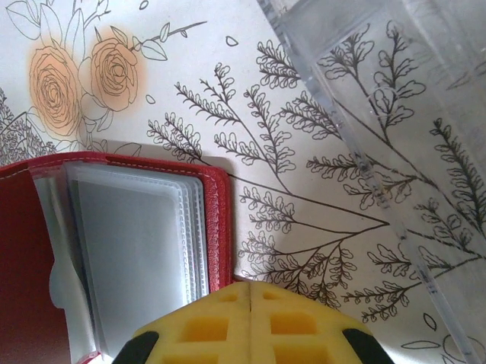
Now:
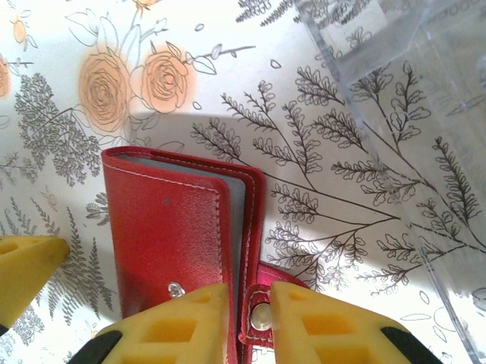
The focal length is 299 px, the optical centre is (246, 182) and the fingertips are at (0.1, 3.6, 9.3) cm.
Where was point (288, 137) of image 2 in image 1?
[253, 130]
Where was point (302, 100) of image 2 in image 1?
[266, 84]
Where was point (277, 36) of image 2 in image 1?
[230, 7]
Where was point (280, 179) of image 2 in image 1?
[249, 181]
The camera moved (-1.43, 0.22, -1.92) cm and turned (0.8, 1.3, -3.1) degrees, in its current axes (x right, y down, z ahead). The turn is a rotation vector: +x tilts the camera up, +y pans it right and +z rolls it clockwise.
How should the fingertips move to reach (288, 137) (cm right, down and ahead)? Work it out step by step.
In image 1: (253, 130)
Lens distortion: small
Without the rotation = (253, 130) rotated by (-0.8, -1.3, 3.1) degrees = (249, 135)
Parallax in x = 249 - 288 = -39 px
Pixels from centre = 249 - 246 = 3 px
Depth = (focal length * move right - pixels from centre * move ahead) / parallax = (299 * (-1.43) - 3 * (-1.92)) / (-39) = (-427.57 - (-5.76)) / (-39) = -421.81 / (-39) = 10.8 cm
Right of the camera = (x - centre x) * depth / focal length = (288 - 246) * 10.8 / 299 = 1.5 cm
Down from the camera = (y - centre y) * depth / focal length = (137 - 182) * 10.8 / 299 = -1.6 cm
Offset = (right, down, depth) - fingertips = (1.5, -1.6, 10.8) - (0.1, 3.6, 9.3) = (1.4, -5.2, 1.5) cm
If I closed now, would that point be between the fingertips? no
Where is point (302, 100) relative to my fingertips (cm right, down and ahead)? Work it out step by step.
In image 1: (266, 84)
Lens distortion: small
Without the rotation = (266, 84) rotated by (-0.8, -1.3, 3.1) degrees = (264, 90)
Parallax in x = 264 - 302 = -38 px
Pixels from centre = 264 - 246 = 18 px
Depth = (focal length * move right - pixels from centre * move ahead) / parallax = (299 * (-1.43) - 18 * (-1.92)) / (-38) = (-427.57 - (-34.56)) / (-38) = -393.01 / (-38) = 10.3 cm
Right of the camera = (x - centre x) * depth / focal length = (302 - 246) * 10.3 / 299 = 1.9 cm
Down from the camera = (y - centre y) * depth / focal length = (100 - 182) * 10.3 / 299 = -2.8 cm
Offset = (right, down, depth) - fingertips = (1.9, -2.8, 10.3) - (0.1, 3.6, 9.3) = (1.8, -6.4, 1.0) cm
If I closed now, would that point be between the fingertips? no
